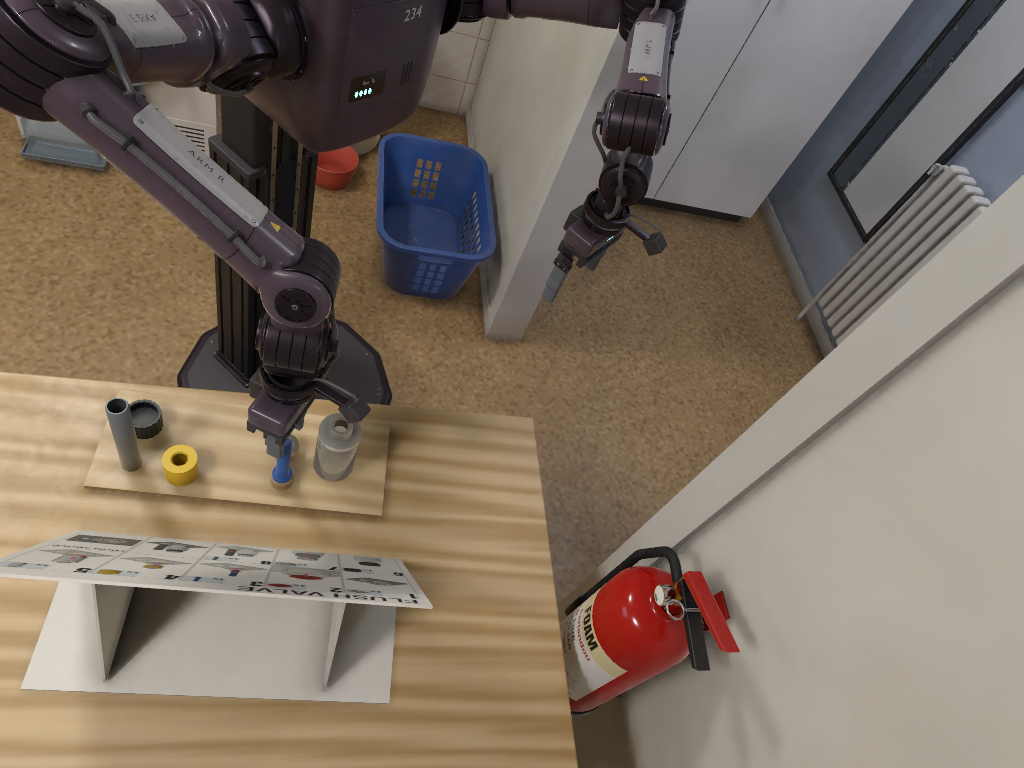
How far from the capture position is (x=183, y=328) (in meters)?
2.074

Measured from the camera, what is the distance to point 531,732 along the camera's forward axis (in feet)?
3.066

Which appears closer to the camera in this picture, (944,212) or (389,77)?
(389,77)

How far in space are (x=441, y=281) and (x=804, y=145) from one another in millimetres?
1664

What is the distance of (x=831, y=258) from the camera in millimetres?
2931

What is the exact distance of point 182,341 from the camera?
2048 millimetres

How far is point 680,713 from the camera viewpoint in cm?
108.3

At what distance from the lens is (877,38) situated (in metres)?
2.513

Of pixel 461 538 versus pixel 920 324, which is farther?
pixel 461 538

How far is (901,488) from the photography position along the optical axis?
0.734 m

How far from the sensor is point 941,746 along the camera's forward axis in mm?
663

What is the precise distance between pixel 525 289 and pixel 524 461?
1128 millimetres

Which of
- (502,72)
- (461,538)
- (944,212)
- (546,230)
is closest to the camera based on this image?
(461,538)

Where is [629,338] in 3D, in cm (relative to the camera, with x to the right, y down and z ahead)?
(44.1, -17.1, 261.8)

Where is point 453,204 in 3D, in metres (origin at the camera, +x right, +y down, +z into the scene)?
(-0.224, -0.687, 2.673)

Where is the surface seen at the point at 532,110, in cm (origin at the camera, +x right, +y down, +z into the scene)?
(6.4, -84.9, 216.8)

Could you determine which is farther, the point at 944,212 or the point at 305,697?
the point at 944,212

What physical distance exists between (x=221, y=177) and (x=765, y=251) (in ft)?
9.756

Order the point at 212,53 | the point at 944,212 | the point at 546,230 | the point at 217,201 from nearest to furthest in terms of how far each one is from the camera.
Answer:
1. the point at 217,201
2. the point at 212,53
3. the point at 546,230
4. the point at 944,212

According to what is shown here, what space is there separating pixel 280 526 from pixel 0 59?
25.41 inches

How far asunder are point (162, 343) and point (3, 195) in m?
0.733

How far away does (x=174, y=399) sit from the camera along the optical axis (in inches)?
41.08

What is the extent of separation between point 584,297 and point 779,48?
44.21 inches
